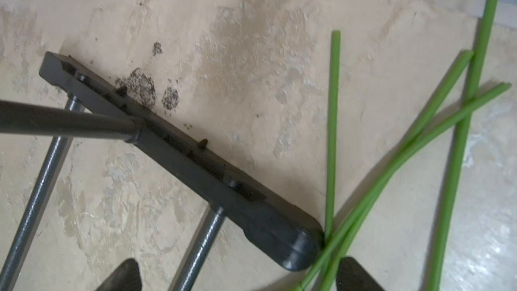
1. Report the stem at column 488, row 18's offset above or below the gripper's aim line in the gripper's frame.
Up 0.07 meters
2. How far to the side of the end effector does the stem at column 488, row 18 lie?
Right 0.14 meters
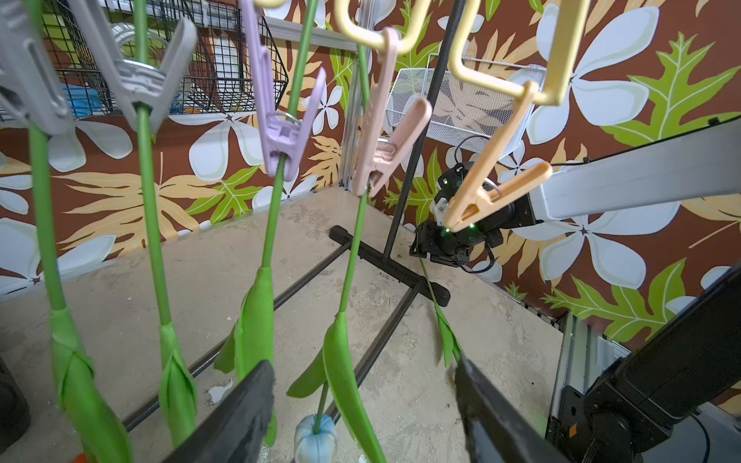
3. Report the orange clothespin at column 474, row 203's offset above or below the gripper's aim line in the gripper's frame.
Up 0.03 meters
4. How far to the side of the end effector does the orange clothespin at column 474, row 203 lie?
Right 0.06 meters
